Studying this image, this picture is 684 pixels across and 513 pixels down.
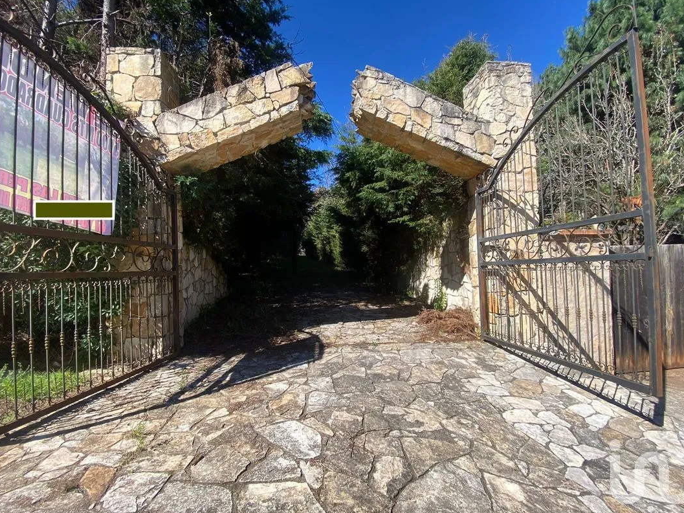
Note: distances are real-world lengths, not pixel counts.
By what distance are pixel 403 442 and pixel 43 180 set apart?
3.25 metres

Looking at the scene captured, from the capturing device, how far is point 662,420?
2.45 metres

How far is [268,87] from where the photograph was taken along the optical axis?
3889mm

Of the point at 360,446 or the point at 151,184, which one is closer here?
the point at 360,446

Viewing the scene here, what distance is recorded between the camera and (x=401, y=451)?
202 centimetres

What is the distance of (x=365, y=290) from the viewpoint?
391 inches

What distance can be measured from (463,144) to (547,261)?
183cm

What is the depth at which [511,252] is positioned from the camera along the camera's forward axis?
4.08 m

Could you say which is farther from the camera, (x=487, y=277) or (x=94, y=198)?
(x=487, y=277)

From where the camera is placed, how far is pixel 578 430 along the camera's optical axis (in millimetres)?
2308

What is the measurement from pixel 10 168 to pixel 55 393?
1.91 meters

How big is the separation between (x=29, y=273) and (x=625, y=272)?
459cm

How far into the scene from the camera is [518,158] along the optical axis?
420 centimetres

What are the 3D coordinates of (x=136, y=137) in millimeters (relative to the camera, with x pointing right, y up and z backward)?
(-2369, 1370, -3731)

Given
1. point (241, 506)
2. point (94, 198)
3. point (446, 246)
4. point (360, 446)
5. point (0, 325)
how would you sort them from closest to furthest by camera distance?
point (241, 506) → point (360, 446) → point (94, 198) → point (0, 325) → point (446, 246)

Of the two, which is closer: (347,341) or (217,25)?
(347,341)

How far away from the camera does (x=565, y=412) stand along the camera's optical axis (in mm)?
2565

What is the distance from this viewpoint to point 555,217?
461 centimetres

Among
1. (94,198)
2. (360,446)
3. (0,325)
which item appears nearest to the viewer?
(360,446)

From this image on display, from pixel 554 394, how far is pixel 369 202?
4836mm

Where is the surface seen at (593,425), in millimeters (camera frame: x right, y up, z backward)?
(1835, -1240, -2368)

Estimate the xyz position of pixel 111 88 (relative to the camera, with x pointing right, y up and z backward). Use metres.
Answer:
(-2.70, 1.96, -3.80)

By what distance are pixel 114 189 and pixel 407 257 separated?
6.68 m
